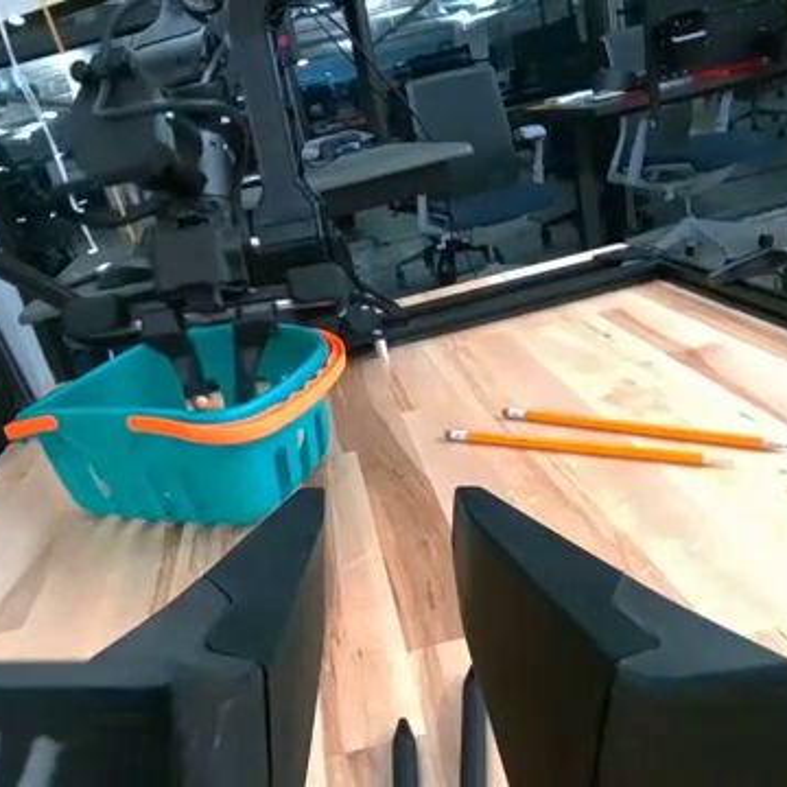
<question>How far should you strafe to line up with the basket near x=191, y=427 (mm)? Number only. Use signs: + is right.</question>
<answer>-94</answer>
<question>find the forward offset of the basket near x=191, y=427 from the fingertips along the approach axis
In mm, please. Number only.</question>
<answer>304</answer>
